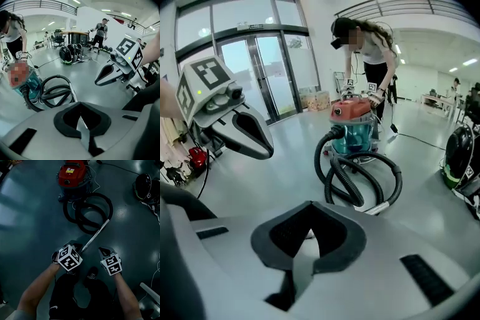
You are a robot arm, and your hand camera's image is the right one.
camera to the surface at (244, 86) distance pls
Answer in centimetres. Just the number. 144.3
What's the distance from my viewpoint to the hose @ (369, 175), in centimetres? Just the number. 55.4
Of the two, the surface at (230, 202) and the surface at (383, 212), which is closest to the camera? surface at (383, 212)
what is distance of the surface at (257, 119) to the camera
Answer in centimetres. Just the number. 14.5
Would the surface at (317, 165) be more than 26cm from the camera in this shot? Yes.
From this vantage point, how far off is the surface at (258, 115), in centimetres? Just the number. 14.8
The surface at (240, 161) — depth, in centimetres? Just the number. 106.7
